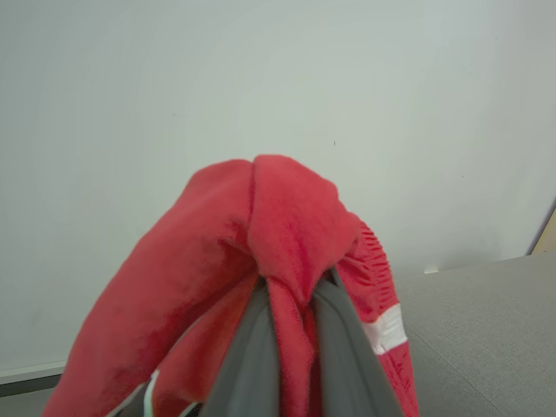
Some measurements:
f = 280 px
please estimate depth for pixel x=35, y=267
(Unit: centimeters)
51.2 cm

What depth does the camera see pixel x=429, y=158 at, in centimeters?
82.7 cm

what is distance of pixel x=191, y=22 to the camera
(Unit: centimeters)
48.4 cm

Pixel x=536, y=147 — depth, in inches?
40.8 in

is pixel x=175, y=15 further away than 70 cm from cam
No

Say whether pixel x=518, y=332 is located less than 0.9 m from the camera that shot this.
Yes

